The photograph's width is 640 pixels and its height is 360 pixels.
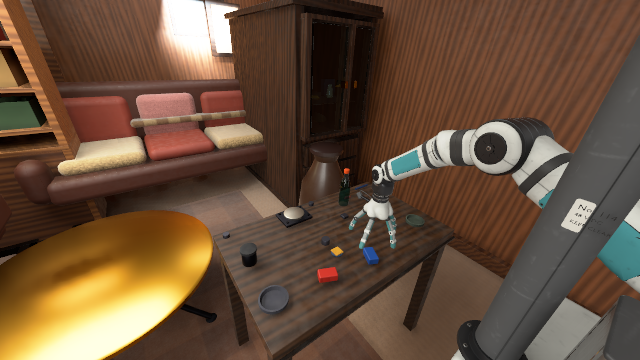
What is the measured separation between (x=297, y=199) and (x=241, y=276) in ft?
5.438

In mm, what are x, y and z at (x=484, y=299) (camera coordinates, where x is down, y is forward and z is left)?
(878, 1790, -1208)

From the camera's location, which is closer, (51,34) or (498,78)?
(498,78)

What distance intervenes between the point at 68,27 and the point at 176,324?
3244 mm

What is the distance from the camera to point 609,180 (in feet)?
0.668

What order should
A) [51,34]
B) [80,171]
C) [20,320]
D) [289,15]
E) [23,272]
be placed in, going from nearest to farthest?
[20,320], [23,272], [289,15], [80,171], [51,34]

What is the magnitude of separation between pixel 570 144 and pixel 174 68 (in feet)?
13.442

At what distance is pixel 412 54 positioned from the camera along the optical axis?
7.173ft

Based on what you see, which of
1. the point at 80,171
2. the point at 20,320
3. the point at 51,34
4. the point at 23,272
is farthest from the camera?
the point at 51,34

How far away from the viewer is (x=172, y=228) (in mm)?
1659

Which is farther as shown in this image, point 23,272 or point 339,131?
point 339,131

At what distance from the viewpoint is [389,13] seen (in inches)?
89.34

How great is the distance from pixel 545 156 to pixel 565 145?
166.8cm

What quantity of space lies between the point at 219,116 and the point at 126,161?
1.101 meters

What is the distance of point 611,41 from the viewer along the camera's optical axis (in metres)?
1.291

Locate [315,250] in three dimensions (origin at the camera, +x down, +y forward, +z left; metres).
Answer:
(0.303, 1.049, 0.019)

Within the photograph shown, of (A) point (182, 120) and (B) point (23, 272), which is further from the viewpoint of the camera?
(A) point (182, 120)

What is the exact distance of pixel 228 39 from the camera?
11.045 feet

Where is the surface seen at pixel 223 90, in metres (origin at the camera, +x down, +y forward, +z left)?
(-1.090, 2.967, 1.175)

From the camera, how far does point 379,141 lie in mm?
2740

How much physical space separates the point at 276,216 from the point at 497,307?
3.394ft

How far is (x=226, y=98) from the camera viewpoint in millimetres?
2967

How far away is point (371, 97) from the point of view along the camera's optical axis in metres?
2.680
